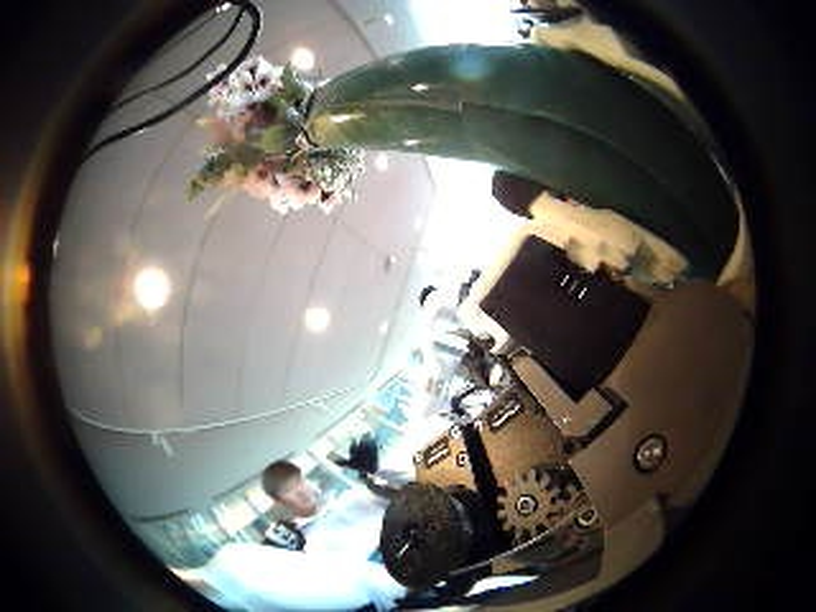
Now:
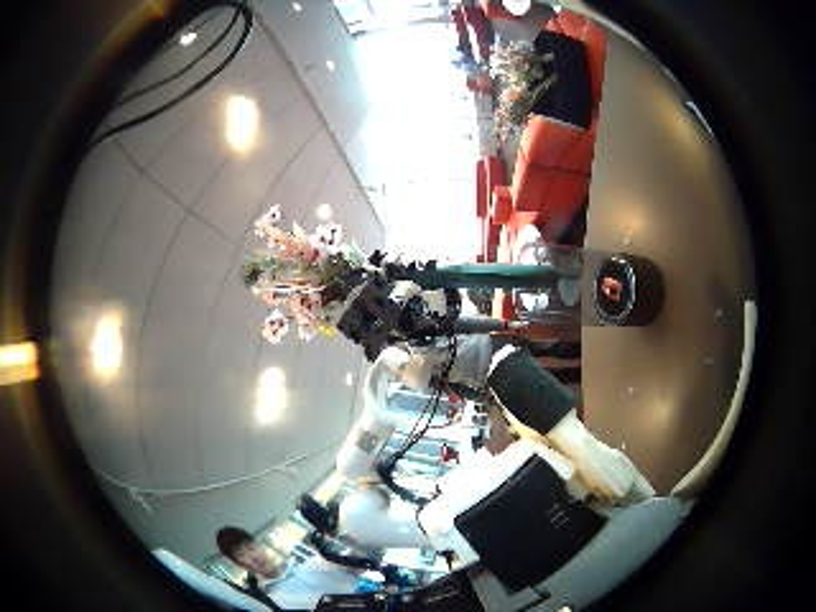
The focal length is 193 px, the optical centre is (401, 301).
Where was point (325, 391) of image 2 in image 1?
[362, 334]
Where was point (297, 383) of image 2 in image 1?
[339, 324]
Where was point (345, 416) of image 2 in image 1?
[377, 358]
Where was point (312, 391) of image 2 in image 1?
[351, 332]
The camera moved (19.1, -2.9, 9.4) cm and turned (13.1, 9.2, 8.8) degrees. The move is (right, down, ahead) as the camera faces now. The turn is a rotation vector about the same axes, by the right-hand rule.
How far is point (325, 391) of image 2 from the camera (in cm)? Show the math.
Same point in image 1: (362, 334)
Lens distortion: too large to triangulate
Depth by eye ~ 257.6 cm
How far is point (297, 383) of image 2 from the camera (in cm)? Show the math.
Same point in image 1: (339, 324)
Lens distortion: too large to triangulate
Depth by eye ~ 208.9 cm
